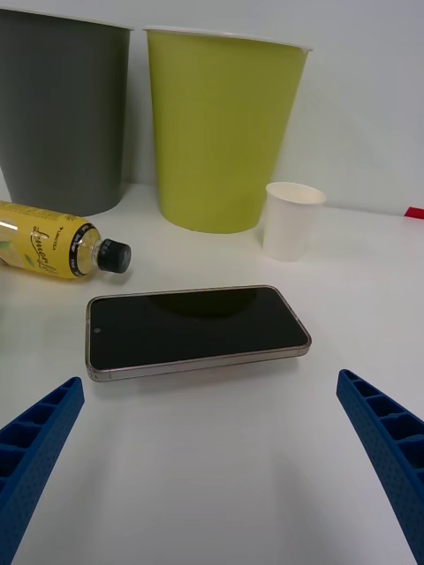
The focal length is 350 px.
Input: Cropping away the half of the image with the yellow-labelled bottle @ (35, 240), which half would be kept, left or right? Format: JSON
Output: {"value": "right"}
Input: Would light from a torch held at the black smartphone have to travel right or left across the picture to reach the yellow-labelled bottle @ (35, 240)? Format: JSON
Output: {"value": "left"}
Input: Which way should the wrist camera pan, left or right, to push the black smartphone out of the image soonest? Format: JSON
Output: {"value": "right"}
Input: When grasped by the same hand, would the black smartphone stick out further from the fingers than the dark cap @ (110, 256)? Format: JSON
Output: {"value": "yes"}
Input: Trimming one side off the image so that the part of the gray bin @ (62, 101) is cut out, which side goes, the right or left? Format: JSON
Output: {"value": "left"}
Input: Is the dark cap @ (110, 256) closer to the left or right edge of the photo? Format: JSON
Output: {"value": "left"}
